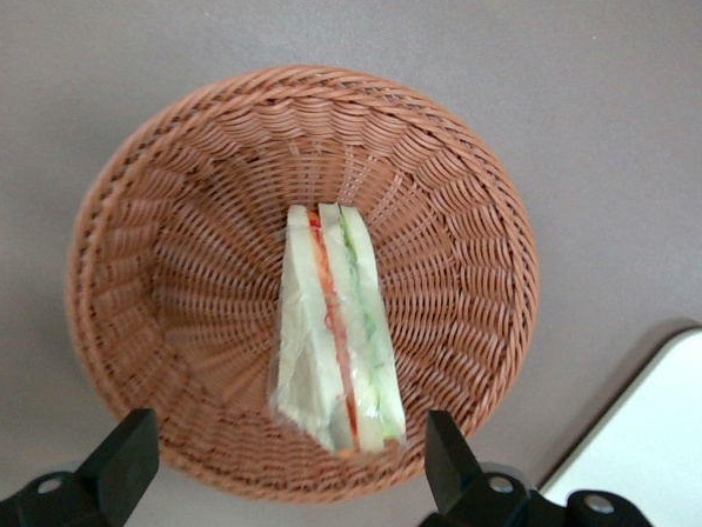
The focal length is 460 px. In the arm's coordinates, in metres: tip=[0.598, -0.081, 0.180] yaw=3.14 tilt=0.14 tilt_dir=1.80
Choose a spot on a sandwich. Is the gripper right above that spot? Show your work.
Sandwich: pixel (338, 331)
Going straight down, the gripper lands at: (300, 315)
Gap right in the picture ~ 0.020 m
Gap up in the picture ~ -0.006 m
Picture right, in the arm's axes = (cos(yaw), sin(yaw)) = (cos(3.14), sin(3.14)) = (-1.000, 0.002)
Picture up, in the arm's axes = (-sin(yaw), cos(yaw)) = (-0.002, -1.000)
Move = gap right * picture right + gap up * picture up = 0.020 * (-1.000, 0.002) + (-0.006) * (-0.002, -1.000) = (-0.020, 0.006) m
New position = tip + move = (0.598, -0.081) + (-0.020, 0.006) = (0.578, -0.075) m
Distance to move = sqrt((-0.020)**2 + 0.006**2) = 0.021 m
Lined up (within 0.02 m)? 0.021 >= 0.02, so no
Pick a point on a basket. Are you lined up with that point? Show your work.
Basket: pixel (161, 253)
Going straight down, the gripper lands at: (300, 315)
Gap right in the picture ~ -0.098 m
Gap up in the picture ~ 0.018 m
Picture right, in the arm's axes = (cos(yaw), sin(yaw)) = (cos(3.14), sin(3.14)) = (-1.000, 0.002)
Picture up, in the arm's axes = (-sin(yaw), cos(yaw)) = (-0.002, -1.000)
Move = gap right * picture right + gap up * picture up = -0.098 * (-1.000, 0.002) + 0.018 * (-0.002, -1.000) = (0.098, -0.018) m
New position = tip + move = (0.598, -0.081) + (0.098, -0.018) = (0.696, -0.099) m
Distance to move = sqrt(0.098**2 + (-0.018)**2) = 0.100 m
Lined up (within 0.02 m)? 0.100 >= 0.02, so no
